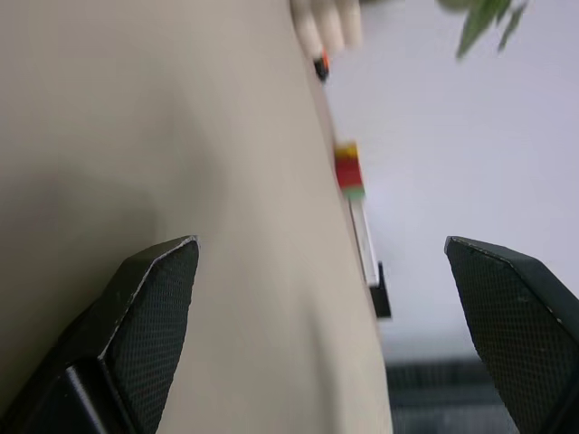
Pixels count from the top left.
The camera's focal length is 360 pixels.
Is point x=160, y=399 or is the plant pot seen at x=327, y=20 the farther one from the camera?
plant pot seen at x=327, y=20

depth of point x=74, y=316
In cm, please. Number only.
6.6

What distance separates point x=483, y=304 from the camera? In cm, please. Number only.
8.2

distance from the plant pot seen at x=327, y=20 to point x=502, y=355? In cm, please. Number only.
44.1

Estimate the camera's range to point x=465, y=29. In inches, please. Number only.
16.2

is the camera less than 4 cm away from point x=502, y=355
no

